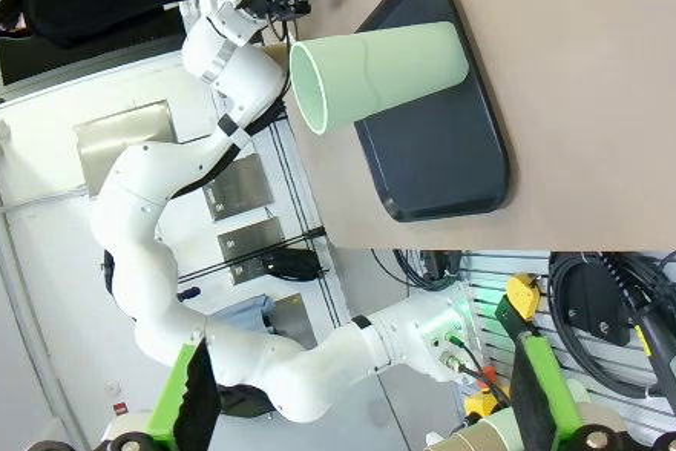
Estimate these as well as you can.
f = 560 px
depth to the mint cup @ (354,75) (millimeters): 474
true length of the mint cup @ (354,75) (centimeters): 16.8
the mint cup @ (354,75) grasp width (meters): 0.072
